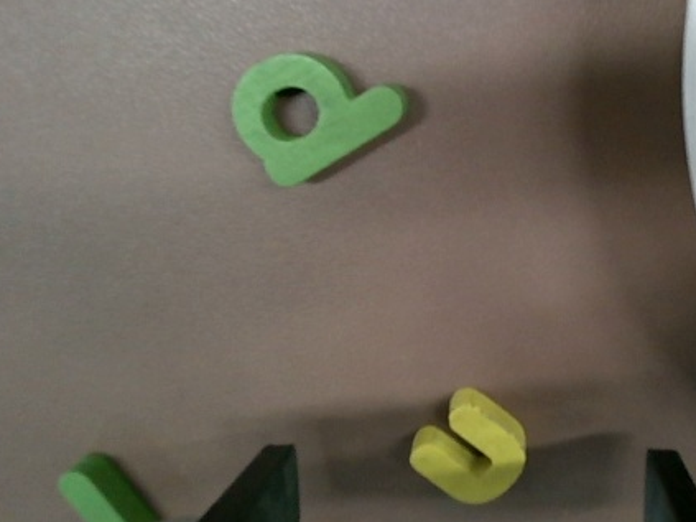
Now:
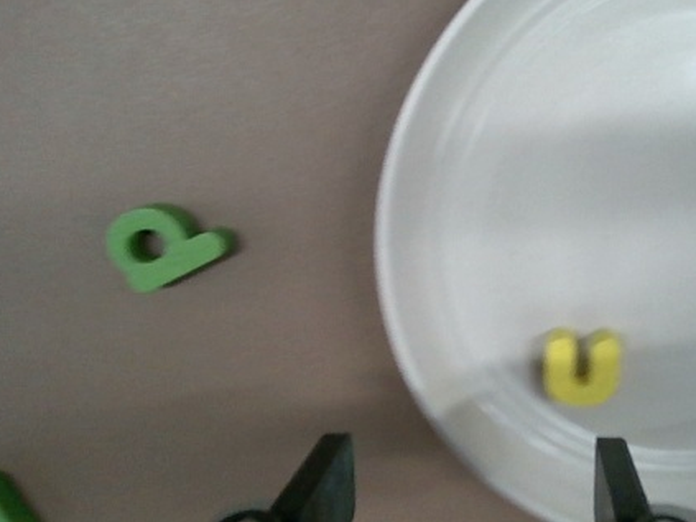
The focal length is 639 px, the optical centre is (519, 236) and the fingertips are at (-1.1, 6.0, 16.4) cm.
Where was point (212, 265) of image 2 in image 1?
[383, 143]
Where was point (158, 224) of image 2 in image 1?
[308, 78]
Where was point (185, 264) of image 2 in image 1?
[347, 138]
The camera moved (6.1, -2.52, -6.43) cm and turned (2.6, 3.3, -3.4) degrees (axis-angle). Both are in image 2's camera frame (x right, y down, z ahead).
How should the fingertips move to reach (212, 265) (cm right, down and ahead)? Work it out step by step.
Same point in image 1: (383, 143)
Lens distortion: small
With the camera's turn undone = (383, 143) rotated by (-2.6, -3.3, 3.4) degrees = (350, 162)
Shift in x = 350 - 212 = 138 px
Pixels from centre = 350 - 519 = -169 px
Depth = (focal length * move right - pixels from centre * move ahead) / shift = (639 * 6.1 - (-169) * (-6.43)) / 138 = (3897.9 - 1086.67) / 138 = 2811.23 / 138 = 20.4 cm
Right of the camera = (x - centre x) * depth / focal length = (212 - 519) * 20.4 / 639 = -9.8 cm
Down from the camera = (y - centre y) * depth / focal length = (265 - 236) * 20.4 / 639 = 0.9 cm
From the fingertips = (right, down, depth) - fingertips = (-9.8, 0.9, 20.4) - (-1.1, 6.0, 16.4) = (-8.7, -5.1, 4.0) cm
If I closed now, would that point be between the fingertips? no
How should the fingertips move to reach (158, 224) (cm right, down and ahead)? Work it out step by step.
Same point in image 1: (308, 78)
Lens distortion: small
With the camera's turn undone = (308, 78) rotated by (-2.6, -3.3, 3.4) degrees = (278, 92)
Shift in y = 92 - 224 = -132 px
Pixels from centre = 92 - 236 = -144 px
Depth = (focal length * move down - pixels from centre * move ahead) / shift = (639 * (-2.52) - (-144) * (-6.43)) / (-132) = (-1610.28 - 925.92) / (-132) = -2536.2 / (-132) = 19.2 cm
Right of the camera = (x - centre x) * depth / focal length = (158 - 519) * 19.2 / 639 = -10.8 cm
Down from the camera = (y - centre y) * depth / focal length = (224 - 236) * 19.2 / 639 = -0.4 cm
From the fingertips = (right, down, depth) - fingertips = (-10.8, -0.4, 19.2) - (-1.1, 6.0, 16.4) = (-9.7, -6.4, 2.8) cm
If I closed now, would that point be between the fingertips? no
